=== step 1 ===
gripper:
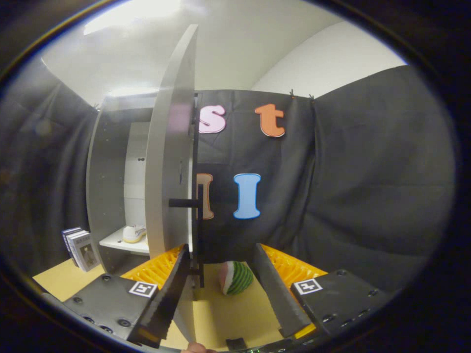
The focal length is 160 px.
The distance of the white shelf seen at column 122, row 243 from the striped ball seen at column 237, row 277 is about 50.5 cm.
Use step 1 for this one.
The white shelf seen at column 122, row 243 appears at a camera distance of 41.7 cm.
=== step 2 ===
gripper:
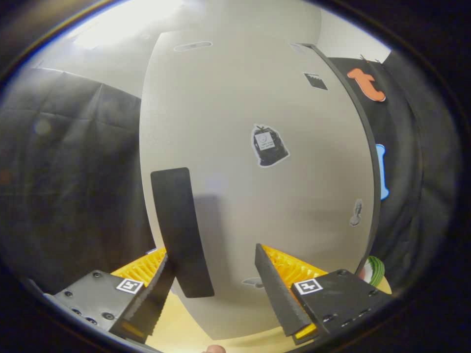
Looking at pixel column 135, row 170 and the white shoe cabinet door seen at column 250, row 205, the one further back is pixel column 135, row 170.
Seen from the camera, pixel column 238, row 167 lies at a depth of 16.0 cm.
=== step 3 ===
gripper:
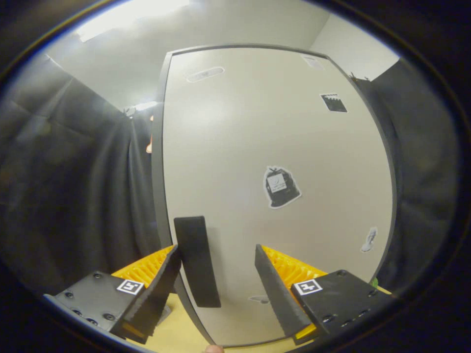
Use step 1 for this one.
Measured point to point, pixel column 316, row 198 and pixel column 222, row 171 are 58.6 cm apart.
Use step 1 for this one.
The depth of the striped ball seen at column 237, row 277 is 58.4 cm.
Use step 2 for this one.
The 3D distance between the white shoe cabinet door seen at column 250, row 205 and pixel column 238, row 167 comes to 4.5 cm.
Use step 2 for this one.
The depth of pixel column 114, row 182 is 63.6 cm.
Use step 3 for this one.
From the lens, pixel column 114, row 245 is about 51.9 cm away.
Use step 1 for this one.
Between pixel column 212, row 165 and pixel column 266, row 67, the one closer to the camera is pixel column 212, row 165.
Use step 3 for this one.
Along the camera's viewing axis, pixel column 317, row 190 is 17.9 cm out.
